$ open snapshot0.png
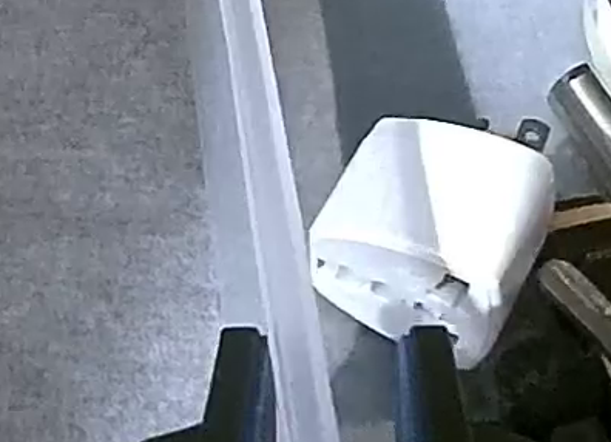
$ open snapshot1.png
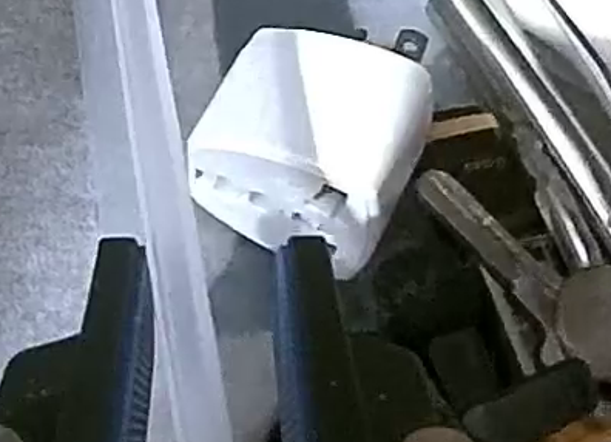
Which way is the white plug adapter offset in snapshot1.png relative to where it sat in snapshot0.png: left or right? left
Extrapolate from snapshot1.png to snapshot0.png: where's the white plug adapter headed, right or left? right
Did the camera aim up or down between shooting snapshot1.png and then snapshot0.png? up
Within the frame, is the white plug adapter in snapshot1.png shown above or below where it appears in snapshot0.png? above
